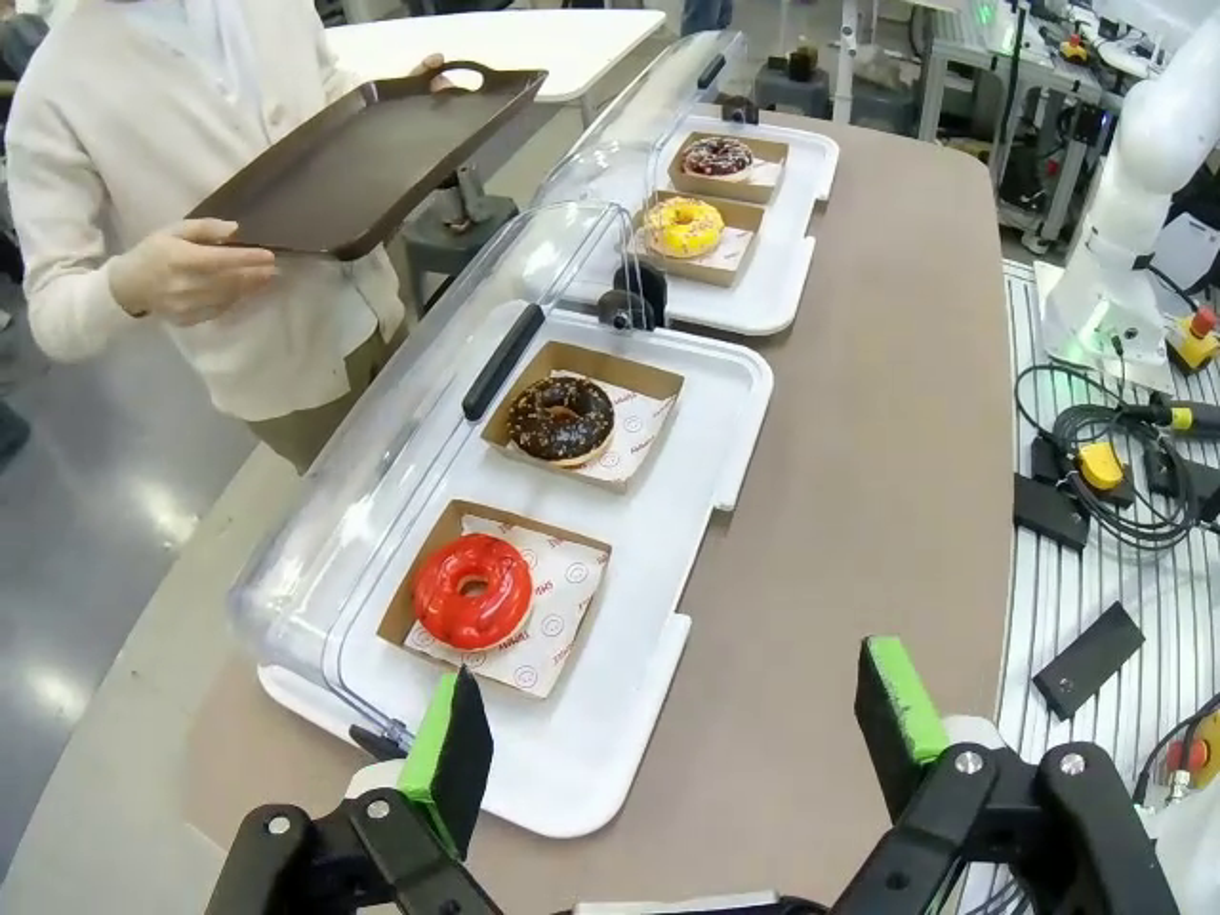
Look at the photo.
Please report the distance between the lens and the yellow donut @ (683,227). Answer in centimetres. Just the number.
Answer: 75.1
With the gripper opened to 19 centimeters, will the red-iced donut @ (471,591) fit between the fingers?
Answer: Yes.
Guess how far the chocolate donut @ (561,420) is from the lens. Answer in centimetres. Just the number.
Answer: 59.5
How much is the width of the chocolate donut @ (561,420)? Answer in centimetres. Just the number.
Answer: 9.1
